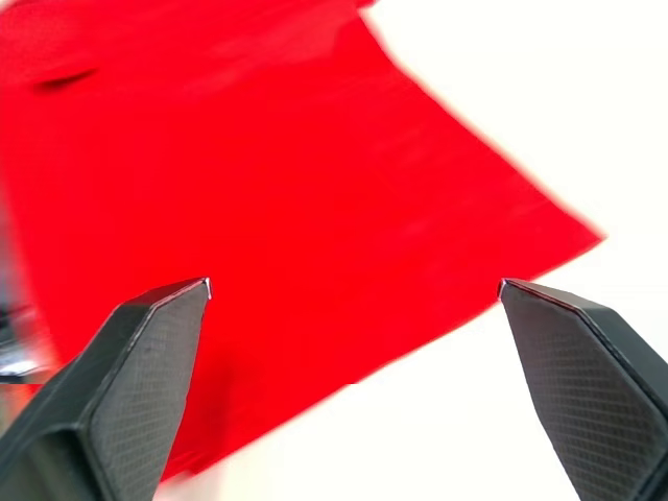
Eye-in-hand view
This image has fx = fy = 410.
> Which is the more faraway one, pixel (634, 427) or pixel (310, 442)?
Pixel (310, 442)
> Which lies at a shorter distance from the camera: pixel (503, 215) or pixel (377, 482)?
Pixel (377, 482)
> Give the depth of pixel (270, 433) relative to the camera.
6.1 inches
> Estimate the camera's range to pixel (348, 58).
11.1 inches
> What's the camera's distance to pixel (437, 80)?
10.4 inches
